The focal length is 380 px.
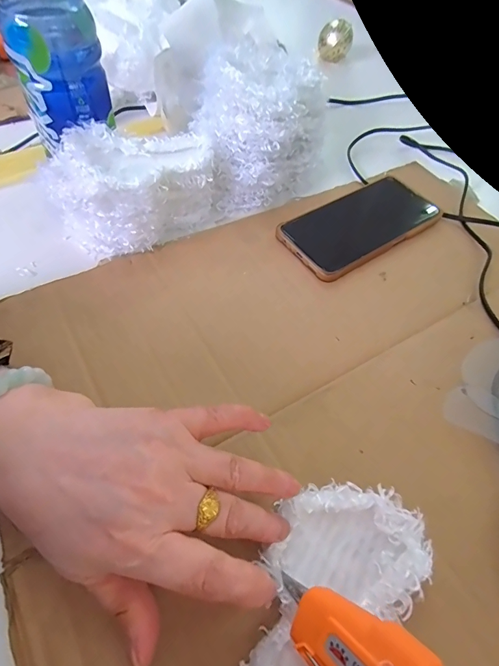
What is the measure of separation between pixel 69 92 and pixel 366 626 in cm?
40.5

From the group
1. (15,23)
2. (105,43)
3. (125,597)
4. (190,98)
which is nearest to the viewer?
(125,597)

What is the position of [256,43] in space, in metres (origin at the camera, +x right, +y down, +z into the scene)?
(0.008, -0.330, 0.434)

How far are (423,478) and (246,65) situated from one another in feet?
1.29

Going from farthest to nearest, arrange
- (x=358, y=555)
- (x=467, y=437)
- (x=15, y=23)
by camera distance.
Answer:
(x=15, y=23) → (x=467, y=437) → (x=358, y=555)

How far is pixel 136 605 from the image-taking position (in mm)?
177

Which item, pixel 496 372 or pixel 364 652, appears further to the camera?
pixel 496 372

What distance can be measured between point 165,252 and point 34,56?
171 mm

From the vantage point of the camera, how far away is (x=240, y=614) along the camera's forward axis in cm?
19.9

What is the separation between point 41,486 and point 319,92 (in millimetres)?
443

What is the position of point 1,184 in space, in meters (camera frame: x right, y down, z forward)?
(-0.258, -0.155, 0.395)

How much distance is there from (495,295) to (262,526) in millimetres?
302

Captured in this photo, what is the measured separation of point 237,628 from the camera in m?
0.20

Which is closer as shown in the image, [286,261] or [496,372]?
[496,372]

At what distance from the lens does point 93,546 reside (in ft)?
0.55

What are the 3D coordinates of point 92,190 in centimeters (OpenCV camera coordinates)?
(-12.6, -11.4, 30.6)

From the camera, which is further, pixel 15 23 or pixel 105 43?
pixel 105 43

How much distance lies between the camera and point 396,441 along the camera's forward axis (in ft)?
0.86

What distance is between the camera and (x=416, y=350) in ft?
1.01

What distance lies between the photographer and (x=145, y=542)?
16.6cm

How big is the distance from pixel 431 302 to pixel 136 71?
43.3 cm

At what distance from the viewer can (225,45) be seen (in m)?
0.36

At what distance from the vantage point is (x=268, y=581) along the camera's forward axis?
0.579ft
